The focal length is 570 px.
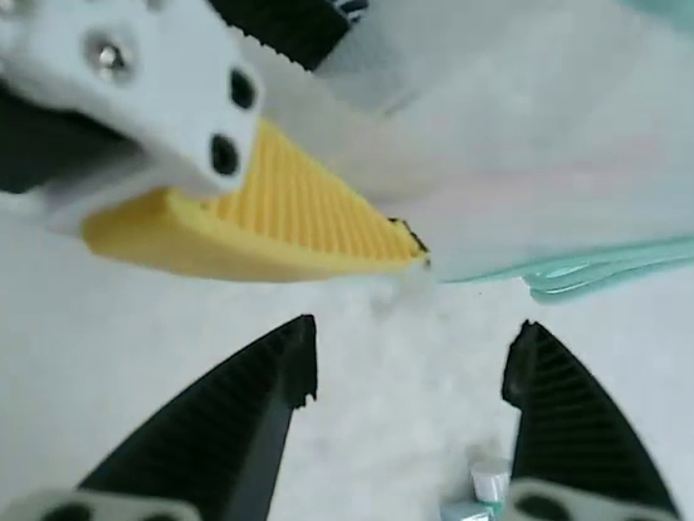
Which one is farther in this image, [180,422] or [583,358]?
[583,358]

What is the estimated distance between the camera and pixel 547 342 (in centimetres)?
12.1

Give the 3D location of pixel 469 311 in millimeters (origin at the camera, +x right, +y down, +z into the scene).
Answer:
(60, 25, 278)

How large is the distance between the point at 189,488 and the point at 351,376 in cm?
16.8

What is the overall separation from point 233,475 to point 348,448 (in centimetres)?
16.5

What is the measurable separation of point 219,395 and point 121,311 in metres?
0.123

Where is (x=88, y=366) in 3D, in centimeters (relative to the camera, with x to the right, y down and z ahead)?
(-9.4, 3.9, 20.6)

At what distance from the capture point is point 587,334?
308mm

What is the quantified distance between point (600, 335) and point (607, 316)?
12mm

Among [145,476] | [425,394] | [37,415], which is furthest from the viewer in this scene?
[425,394]

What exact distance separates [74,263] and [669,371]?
1.040ft

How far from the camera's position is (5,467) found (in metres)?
0.192

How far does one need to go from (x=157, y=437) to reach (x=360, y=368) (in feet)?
0.531

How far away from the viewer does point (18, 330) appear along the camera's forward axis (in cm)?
19.8

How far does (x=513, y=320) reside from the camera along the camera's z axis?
289mm

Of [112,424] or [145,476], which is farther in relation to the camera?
[112,424]

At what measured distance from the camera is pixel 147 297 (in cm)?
21.7

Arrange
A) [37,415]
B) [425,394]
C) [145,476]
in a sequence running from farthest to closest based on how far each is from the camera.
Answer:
[425,394] → [37,415] → [145,476]

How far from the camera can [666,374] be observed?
32.9 centimetres

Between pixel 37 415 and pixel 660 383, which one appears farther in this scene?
pixel 660 383

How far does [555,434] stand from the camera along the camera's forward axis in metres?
0.093

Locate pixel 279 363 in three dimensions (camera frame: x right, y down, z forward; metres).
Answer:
(-0.014, 0.021, 0.118)

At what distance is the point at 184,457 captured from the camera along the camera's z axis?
8.9 centimetres
